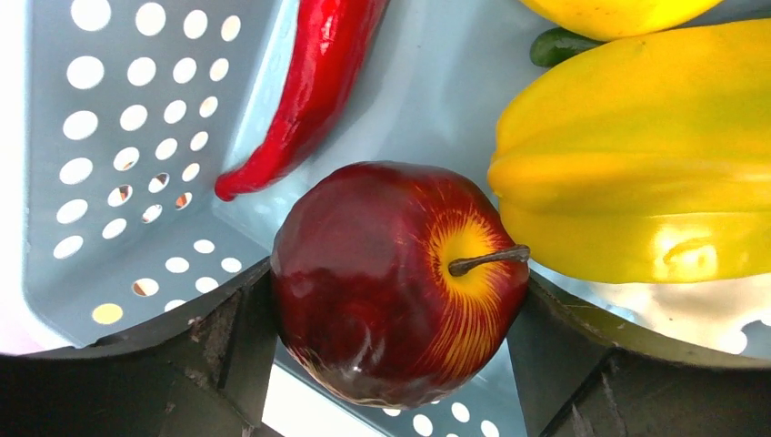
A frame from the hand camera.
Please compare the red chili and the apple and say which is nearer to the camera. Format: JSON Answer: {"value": "apple"}
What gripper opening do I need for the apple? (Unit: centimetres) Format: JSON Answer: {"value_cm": 6.7}
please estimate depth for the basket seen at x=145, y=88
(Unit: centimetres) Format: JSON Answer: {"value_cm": 11.4}
